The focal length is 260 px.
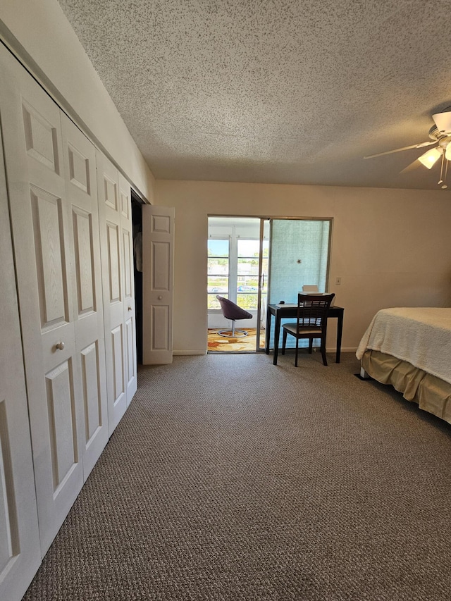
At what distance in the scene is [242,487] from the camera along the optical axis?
4.79 feet

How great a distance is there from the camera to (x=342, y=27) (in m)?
1.22

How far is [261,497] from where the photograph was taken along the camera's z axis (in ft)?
4.57

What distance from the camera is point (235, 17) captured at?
1175 millimetres

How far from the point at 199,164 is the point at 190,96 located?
1.20m

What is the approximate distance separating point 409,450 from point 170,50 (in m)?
2.87

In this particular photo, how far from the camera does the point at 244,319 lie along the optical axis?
4.91m

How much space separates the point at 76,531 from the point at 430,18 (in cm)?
286

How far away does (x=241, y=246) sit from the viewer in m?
5.31

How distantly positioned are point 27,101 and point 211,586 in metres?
1.97

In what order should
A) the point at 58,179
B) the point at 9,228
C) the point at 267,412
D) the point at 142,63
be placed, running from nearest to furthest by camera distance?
the point at 9,228
the point at 58,179
the point at 142,63
the point at 267,412

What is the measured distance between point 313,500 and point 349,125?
265 cm

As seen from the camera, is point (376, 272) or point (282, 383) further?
point (376, 272)

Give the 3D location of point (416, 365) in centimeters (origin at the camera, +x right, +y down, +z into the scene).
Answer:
(166, 56, 224)

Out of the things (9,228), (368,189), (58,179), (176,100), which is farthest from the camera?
(368,189)

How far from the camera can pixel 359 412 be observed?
2.24m

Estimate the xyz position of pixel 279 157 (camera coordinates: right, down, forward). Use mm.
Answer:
(575, -1526, 2746)

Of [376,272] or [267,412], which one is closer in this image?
[267,412]

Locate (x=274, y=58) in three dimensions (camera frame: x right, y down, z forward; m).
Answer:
(0.27, -1.32, 1.41)

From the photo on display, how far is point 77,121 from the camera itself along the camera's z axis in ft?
4.36

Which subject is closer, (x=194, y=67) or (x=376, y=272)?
(x=194, y=67)

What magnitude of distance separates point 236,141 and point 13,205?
2.08 metres

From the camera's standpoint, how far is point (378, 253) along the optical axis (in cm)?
378
